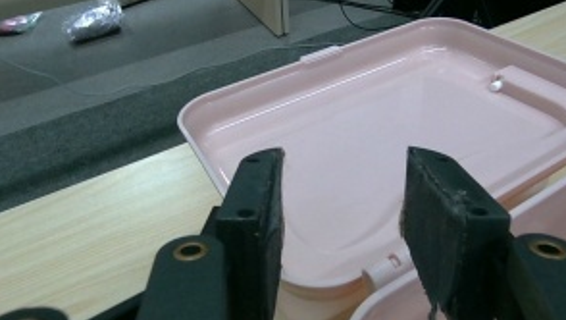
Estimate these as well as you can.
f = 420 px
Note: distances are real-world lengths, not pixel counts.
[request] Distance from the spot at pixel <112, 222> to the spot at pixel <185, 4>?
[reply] About 187.2 cm
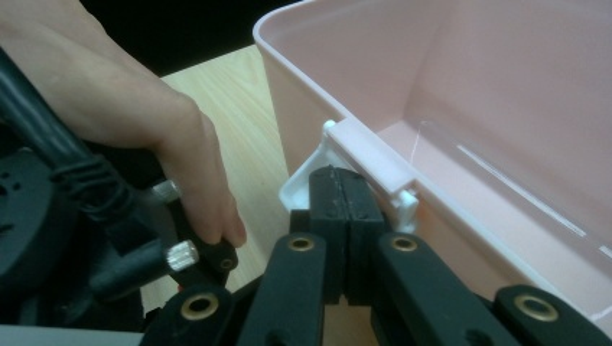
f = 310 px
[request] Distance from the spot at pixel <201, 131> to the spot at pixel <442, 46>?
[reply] About 22.0 cm
